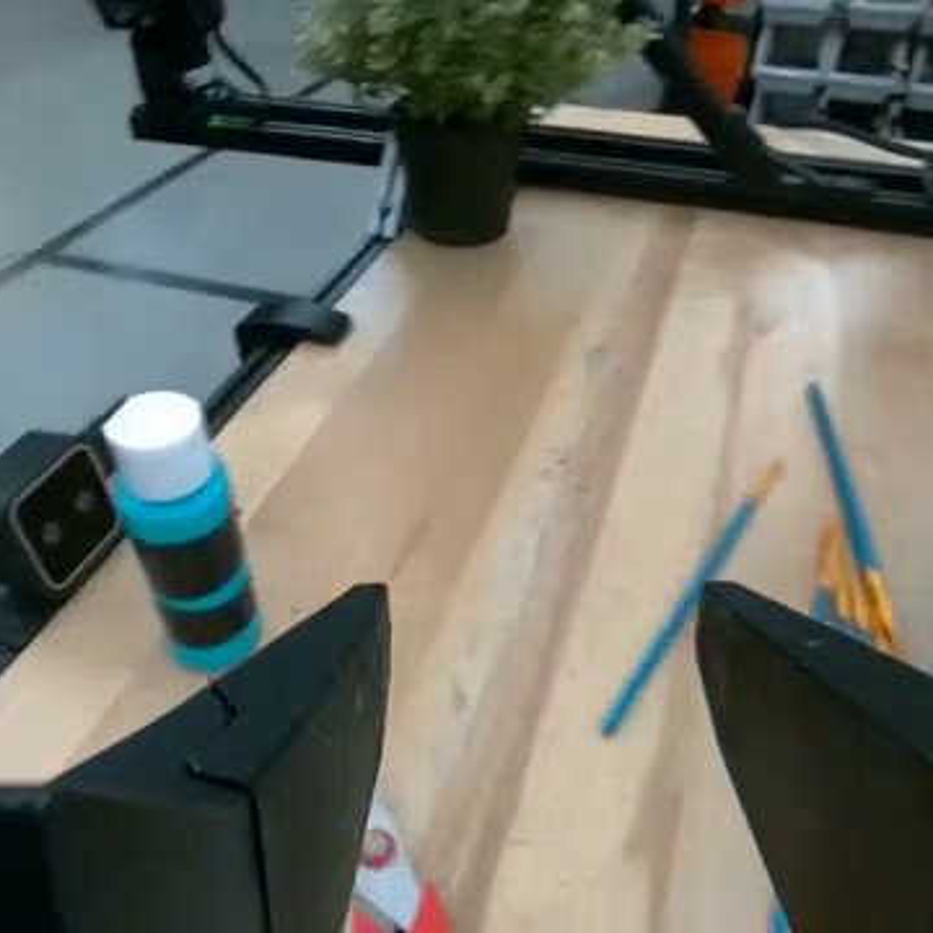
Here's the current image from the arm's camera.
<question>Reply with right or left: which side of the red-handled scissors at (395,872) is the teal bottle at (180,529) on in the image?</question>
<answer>Left.</answer>
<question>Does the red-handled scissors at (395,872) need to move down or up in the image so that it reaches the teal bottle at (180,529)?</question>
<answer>Up.</answer>
